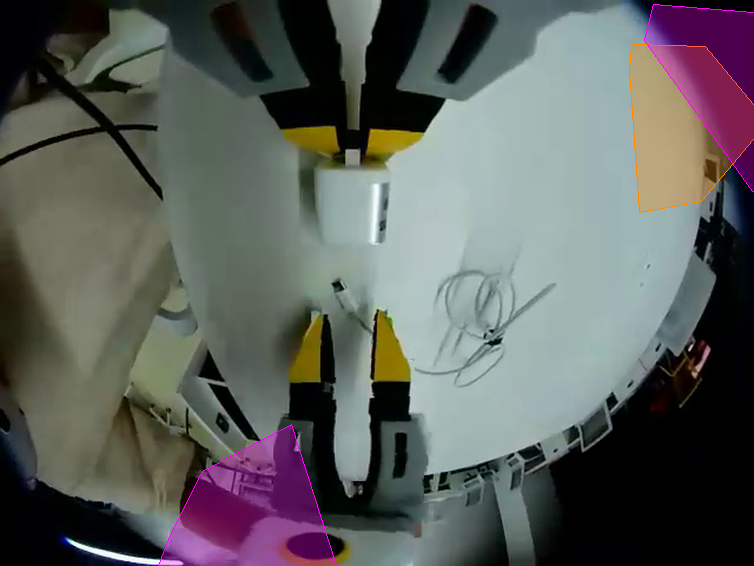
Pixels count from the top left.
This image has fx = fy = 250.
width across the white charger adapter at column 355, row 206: 3 cm
